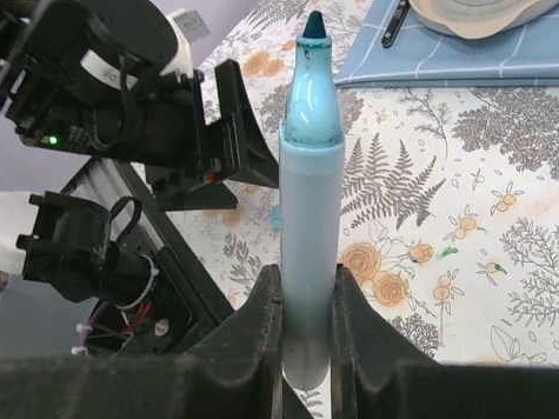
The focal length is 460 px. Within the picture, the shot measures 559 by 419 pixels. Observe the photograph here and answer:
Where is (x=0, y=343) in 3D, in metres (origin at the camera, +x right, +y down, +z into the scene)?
(-0.391, 0.188, 0.671)

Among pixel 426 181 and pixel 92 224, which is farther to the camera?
pixel 92 224

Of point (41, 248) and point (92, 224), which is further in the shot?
point (92, 224)

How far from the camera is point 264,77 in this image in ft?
2.033

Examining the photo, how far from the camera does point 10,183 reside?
71.9 centimetres

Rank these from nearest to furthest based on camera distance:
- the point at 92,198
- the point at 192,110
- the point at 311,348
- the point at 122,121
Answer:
1. the point at 311,348
2. the point at 122,121
3. the point at 192,110
4. the point at 92,198

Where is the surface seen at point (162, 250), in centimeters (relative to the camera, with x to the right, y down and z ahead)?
(-13.8, 4.9, 56.2)

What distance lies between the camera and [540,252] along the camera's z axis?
317 millimetres

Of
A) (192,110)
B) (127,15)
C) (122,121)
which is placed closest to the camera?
(127,15)

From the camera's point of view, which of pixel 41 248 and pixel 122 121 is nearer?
pixel 122 121

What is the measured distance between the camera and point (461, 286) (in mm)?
339

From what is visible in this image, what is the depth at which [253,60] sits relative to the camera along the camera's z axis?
0.652 m

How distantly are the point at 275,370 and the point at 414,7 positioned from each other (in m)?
0.487

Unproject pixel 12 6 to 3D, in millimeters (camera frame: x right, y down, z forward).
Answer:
(-169, -129, 307)

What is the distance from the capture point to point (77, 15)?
0.843 ft

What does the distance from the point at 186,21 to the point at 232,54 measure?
291 millimetres

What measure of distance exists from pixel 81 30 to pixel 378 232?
0.882 feet

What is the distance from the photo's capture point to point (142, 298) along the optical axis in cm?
51.6

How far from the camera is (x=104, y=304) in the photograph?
0.576 metres

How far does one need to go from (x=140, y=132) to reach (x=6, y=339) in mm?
493

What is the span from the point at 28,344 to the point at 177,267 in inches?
10.30

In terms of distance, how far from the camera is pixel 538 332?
11.59 inches

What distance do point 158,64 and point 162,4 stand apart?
485mm
